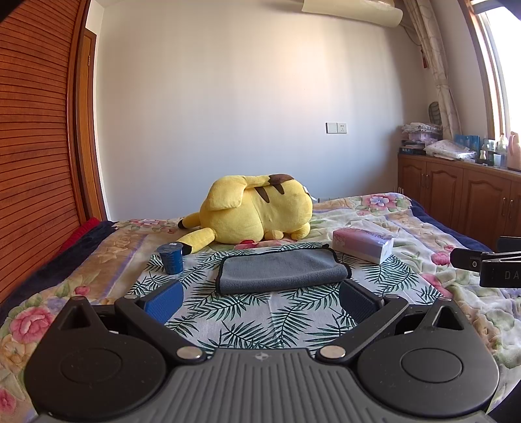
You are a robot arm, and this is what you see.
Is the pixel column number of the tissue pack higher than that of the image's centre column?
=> yes
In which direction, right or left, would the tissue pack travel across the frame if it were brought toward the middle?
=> left
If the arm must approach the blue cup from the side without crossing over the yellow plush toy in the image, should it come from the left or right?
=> left
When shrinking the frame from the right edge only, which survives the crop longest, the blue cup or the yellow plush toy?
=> the blue cup
